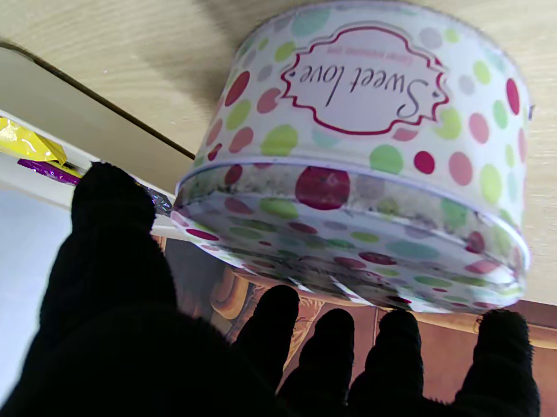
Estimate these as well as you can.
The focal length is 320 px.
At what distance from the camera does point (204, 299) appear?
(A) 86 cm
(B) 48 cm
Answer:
A
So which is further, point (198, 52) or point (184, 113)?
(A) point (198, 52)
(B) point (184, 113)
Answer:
B
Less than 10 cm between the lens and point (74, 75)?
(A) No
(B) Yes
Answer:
A
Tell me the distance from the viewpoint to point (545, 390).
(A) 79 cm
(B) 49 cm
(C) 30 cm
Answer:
B
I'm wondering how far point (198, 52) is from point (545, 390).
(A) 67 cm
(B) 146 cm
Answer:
A
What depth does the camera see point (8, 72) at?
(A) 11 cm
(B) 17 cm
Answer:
B
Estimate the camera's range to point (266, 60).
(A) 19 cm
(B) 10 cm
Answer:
B
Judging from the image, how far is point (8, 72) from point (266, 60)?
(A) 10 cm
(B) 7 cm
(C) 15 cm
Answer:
C
